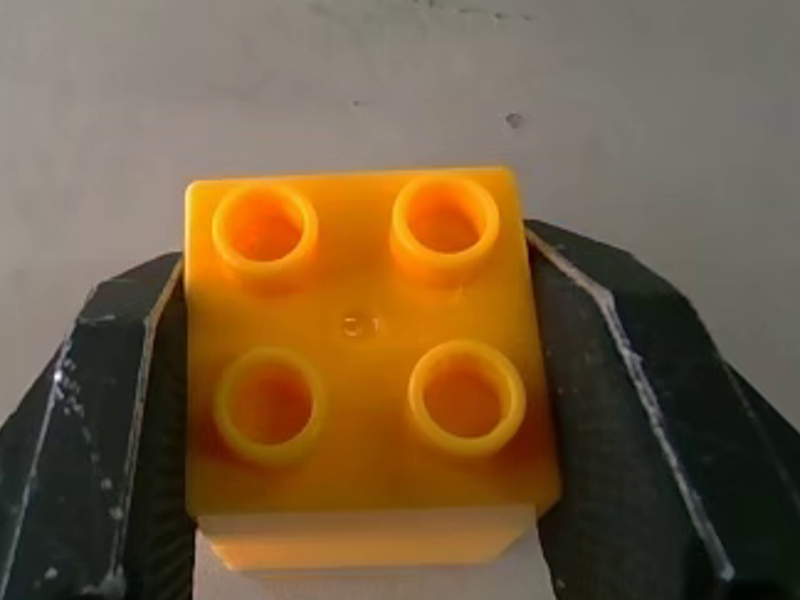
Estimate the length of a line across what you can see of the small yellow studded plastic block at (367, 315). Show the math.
True span ≈ 3.8 cm
Endpoints: (363, 174), (376, 567)
Span in pixels = √((376 - 363)² + (567 - 174)²) = 393 px
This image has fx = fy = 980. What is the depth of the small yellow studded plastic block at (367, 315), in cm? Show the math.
Distance = focal length · true span / span in pixels = 980 · 3.8 / 393 = 9.5 cm
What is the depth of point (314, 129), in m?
0.135
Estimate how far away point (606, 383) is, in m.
0.073
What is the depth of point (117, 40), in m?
0.143
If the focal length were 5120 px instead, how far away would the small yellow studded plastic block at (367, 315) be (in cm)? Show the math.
Distance = focal length · true span / span in pixels = 5120 · 3.8 / 393 = 49.5 cm
